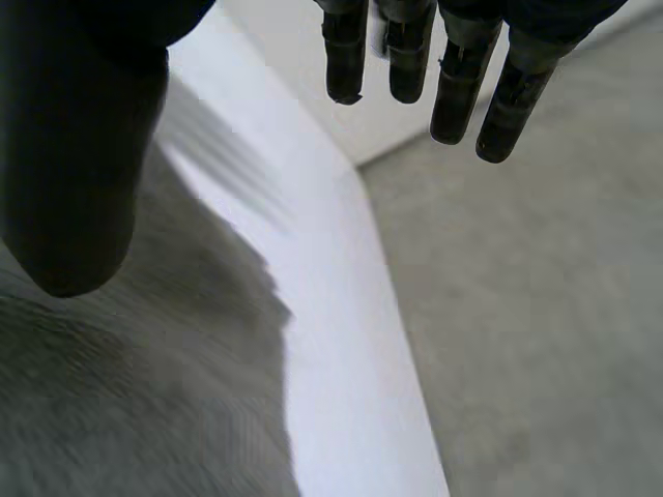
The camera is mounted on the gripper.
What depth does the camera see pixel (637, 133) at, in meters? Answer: About 0.629 meters
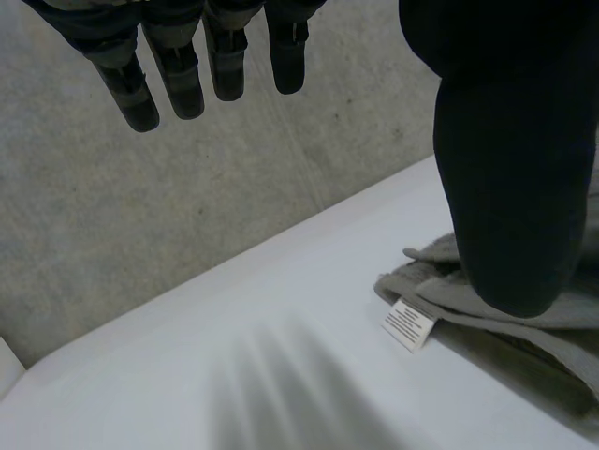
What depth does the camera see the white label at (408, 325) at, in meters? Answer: About 0.255 meters
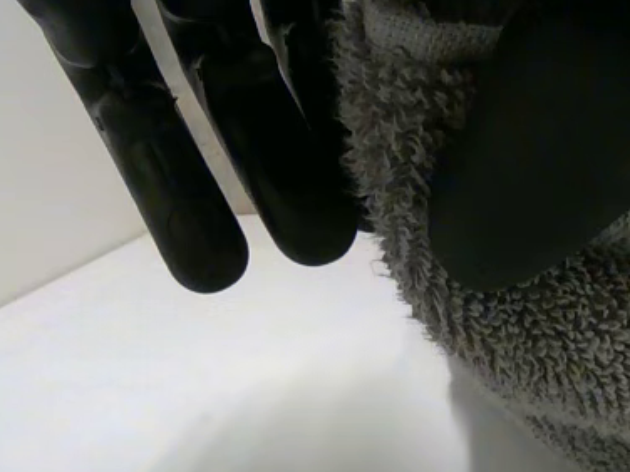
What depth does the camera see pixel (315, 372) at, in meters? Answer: About 0.304 meters
